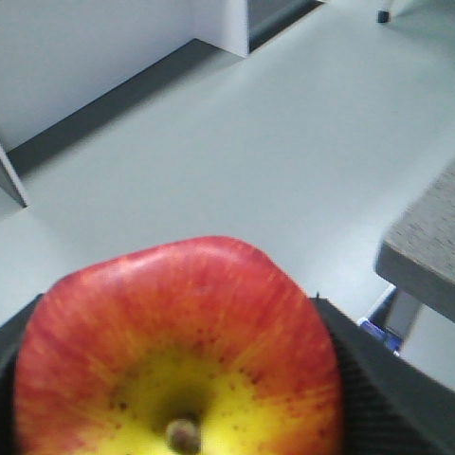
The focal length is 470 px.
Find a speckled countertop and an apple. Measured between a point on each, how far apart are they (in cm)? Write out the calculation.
Speckled countertop: at (446, 251), depth ≈ 33.3 cm
Apple: at (178, 323), depth ≈ 8.5 cm
Offset across the image ≈ 18.5 cm
Depth offset = 33.3 − 8.5 = 24.8 cm
Total distance = √(offset across the image² + depth offset²) = √(18.5² + 24.8²) = 30.9 cm
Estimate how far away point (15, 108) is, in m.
1.765
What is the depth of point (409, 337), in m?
0.391
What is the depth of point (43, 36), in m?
1.705
